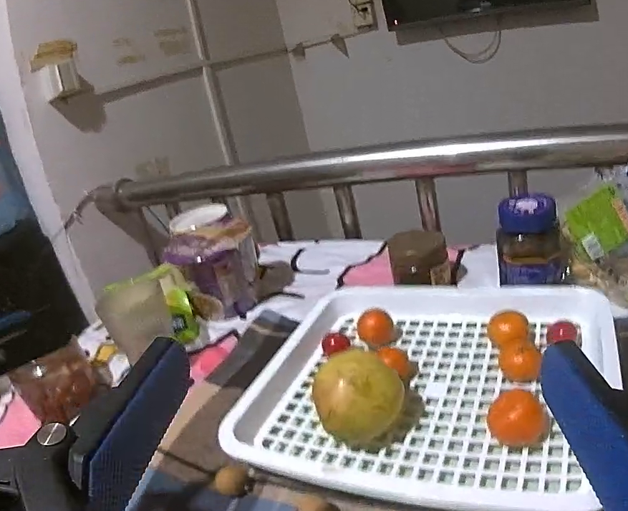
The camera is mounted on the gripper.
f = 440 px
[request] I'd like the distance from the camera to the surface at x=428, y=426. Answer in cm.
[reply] I'd say 33.8 cm.
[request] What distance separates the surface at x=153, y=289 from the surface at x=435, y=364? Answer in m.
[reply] Best guess: 0.319 m.
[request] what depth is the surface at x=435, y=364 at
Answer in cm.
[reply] 40.1 cm or so.
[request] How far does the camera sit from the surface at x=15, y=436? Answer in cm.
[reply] I'd estimate 42.6 cm.
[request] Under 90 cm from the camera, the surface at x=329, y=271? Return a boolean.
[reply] True
